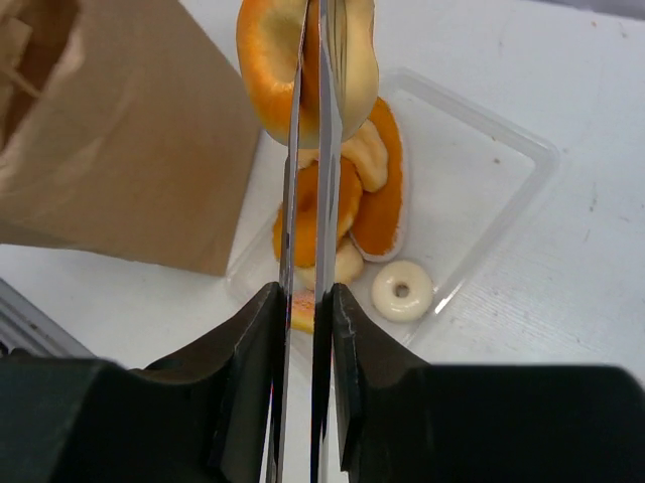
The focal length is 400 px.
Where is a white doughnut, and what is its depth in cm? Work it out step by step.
Pixel: (401, 287)
Edges: (380, 270), (423, 313)
Apparent size = √((423 - 380)² + (313 - 270)²) = 61 px
True size ≈ 6.6 cm
Distance from the camera = focal length × true size / apparent size = 400 × 6.6 / 61 = 43.3 cm
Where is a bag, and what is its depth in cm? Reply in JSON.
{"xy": [131, 126], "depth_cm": 34.4}
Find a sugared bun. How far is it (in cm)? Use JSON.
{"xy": [269, 24], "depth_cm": 19.2}
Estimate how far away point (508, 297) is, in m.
0.434
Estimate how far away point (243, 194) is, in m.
0.562
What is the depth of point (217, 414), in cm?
6.4
